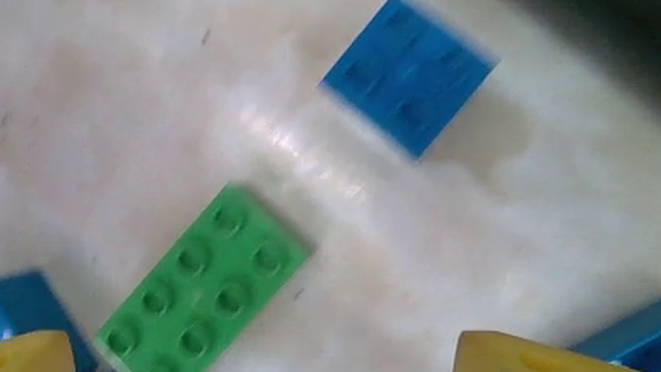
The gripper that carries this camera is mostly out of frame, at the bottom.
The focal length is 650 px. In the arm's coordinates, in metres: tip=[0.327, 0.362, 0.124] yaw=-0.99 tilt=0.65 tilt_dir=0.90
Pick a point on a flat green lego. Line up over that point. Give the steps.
Flat green lego: at (203, 293)
Where the gripper would land: (343, 290)
Gap right in the picture ≈ -0.038 m
Gap up in the picture ≈ 0.000 m
Picture right, in the arm's axes = (cos(yaw), sin(yaw)) = (cos(-0.99), sin(-0.99)) = (0.549, -0.836)
Picture up, in the arm's axes = (-sin(yaw), cos(yaw)) = (0.836, 0.549)
Move = gap right × picture right + gap up × picture up = -0.038 × (0.549, -0.836) + 0.000 × (0.836, 0.549) = (-0.021, 0.032) m
Goal = tip + move = (0.327, 0.362) + (-0.021, 0.032) = (0.306, 0.394) m
Distance to move = √((-0.021)² + 0.032²) = 0.038 m
Lined up before the move (within 0.02 m)? 0.038 ≥ 0.02, so no
